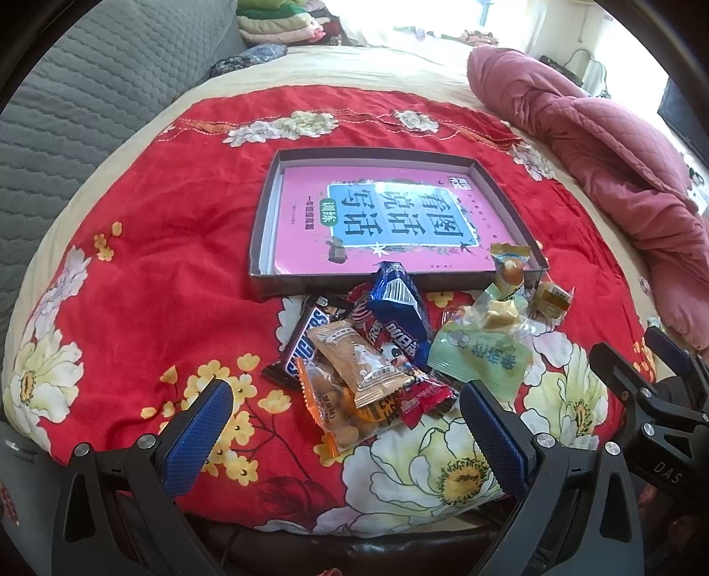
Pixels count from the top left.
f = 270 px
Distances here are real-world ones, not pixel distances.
distance pixel (118,292) to pixel (428,282): 31 cm
distance camera to pixel (424,255): 27 cm
pixel (551,386) vs pixel (303,102) closest: Pixel (551,386)
pixel (136,402) distance to camera: 17 cm
